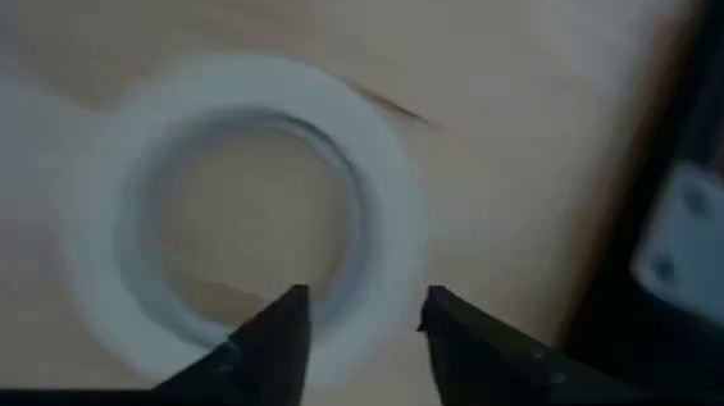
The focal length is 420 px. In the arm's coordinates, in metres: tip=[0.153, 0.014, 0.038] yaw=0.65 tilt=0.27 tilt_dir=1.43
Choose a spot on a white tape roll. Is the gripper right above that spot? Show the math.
White tape roll: at (242, 217)
Spot straight below the gripper: (331, 251)
Gap right in the image: about -0.033 m
Gap up in the image: about 0.015 m
Image right, in the arm's axes = (cos(yaw), sin(yaw)) = (cos(0.65), sin(0.65)) = (0.796, 0.605)
Image up, in the arm's axes = (-sin(yaw), cos(yaw)) = (-0.605, 0.796)
Move = gap right * image right + gap up * image up = -0.033 * (0.796, 0.605) + 0.015 * (-0.605, 0.796) = (-0.035, -0.008) m
Goal = tip + move = (0.153, 0.014) + (-0.035, -0.008) = (0.118, 0.006) m
Distance to move = sqrt((-0.035)^2 + (-0.008)^2) = 0.036 m
Lined up (within 0.02 m)? 0.036 >= 0.02, so no
